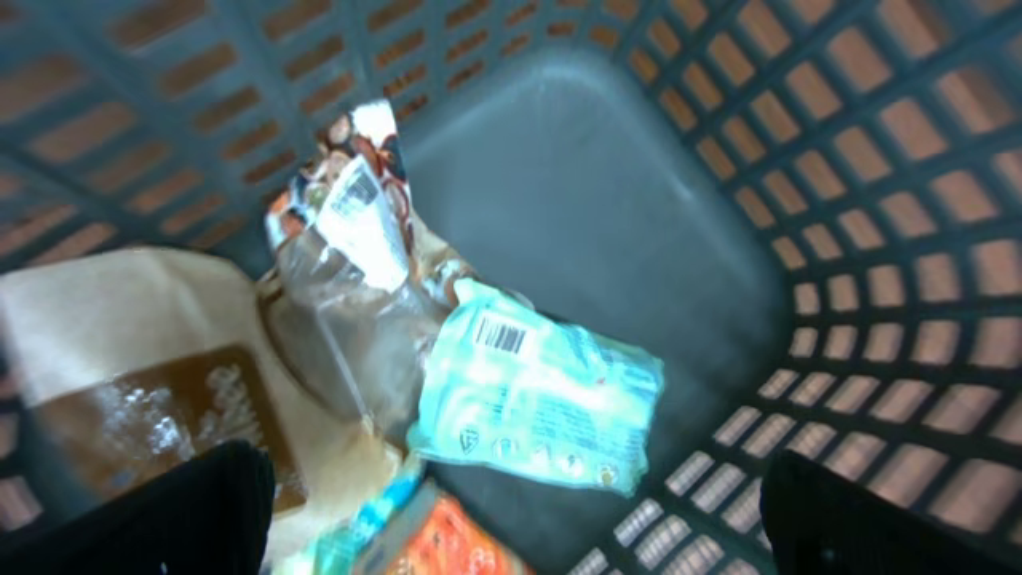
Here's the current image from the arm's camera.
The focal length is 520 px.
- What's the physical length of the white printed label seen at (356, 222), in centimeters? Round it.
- Best guess, 5 centimeters.
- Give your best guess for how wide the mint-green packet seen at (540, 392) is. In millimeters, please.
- The mint-green packet seen at (540, 392): about 72 millimeters.
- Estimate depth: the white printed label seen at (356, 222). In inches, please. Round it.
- Maybe 9 inches.
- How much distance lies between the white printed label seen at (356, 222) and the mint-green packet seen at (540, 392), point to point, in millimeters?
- Estimated: 112 millimeters.
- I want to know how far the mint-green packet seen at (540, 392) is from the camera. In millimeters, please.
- Maybe 242 millimeters.
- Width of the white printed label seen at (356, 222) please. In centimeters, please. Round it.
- Something like 3 centimeters.
